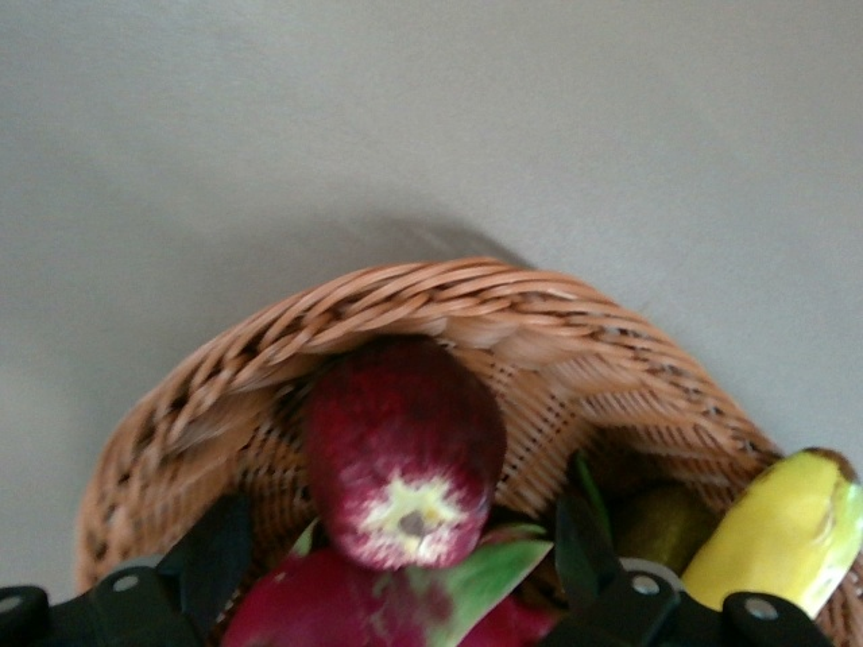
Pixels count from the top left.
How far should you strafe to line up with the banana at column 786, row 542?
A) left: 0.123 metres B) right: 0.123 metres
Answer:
B) right: 0.123 metres
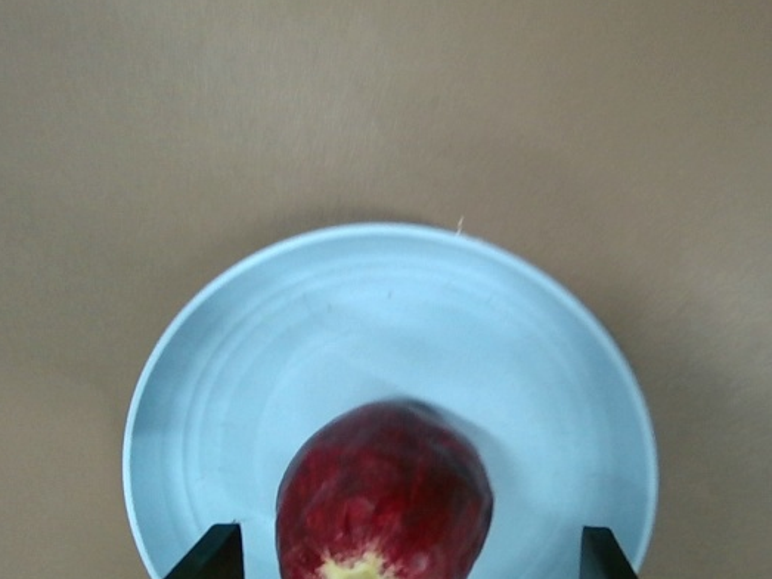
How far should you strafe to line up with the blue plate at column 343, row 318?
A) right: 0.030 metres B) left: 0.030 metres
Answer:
B) left: 0.030 metres
